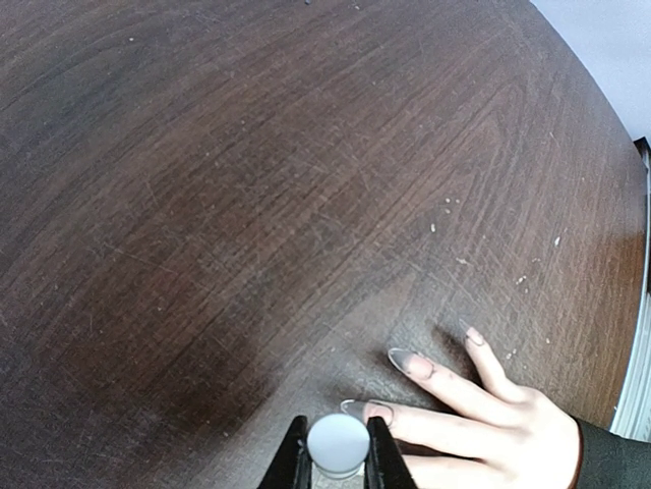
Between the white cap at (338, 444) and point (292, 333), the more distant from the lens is point (292, 333).
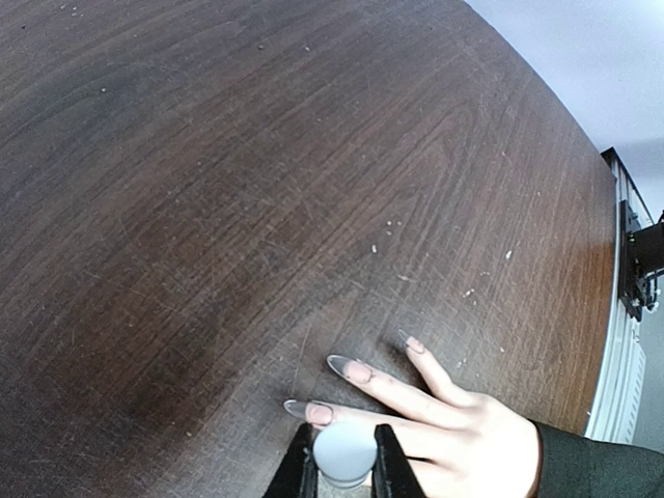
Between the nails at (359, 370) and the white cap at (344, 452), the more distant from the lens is the nails.
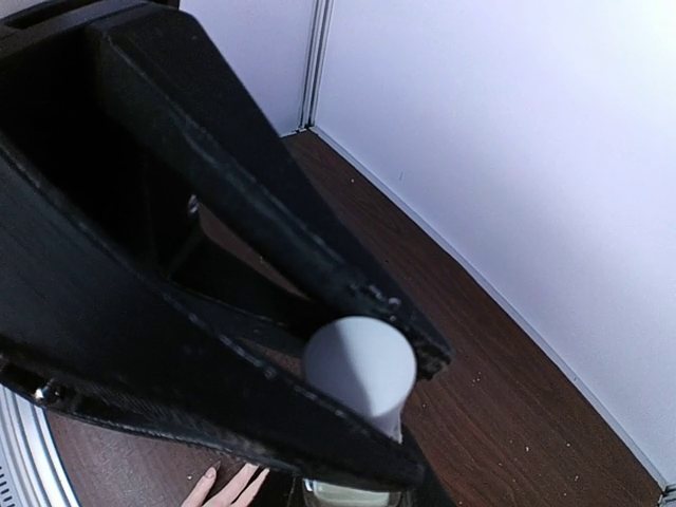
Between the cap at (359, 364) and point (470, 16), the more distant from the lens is point (470, 16).
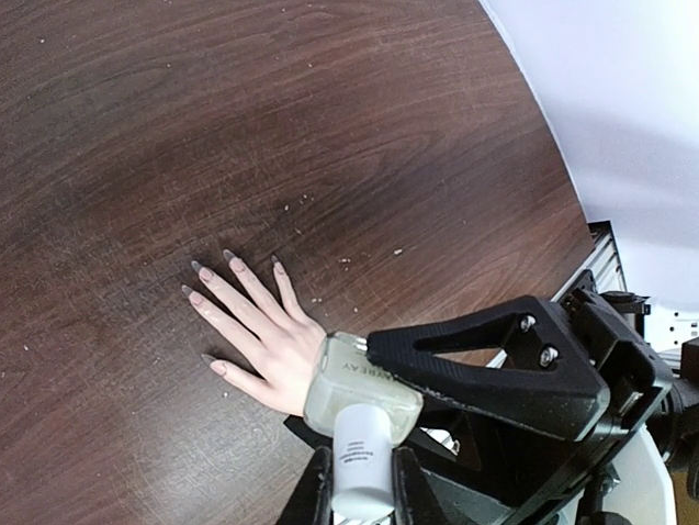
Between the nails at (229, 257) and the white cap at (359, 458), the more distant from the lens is the nails.
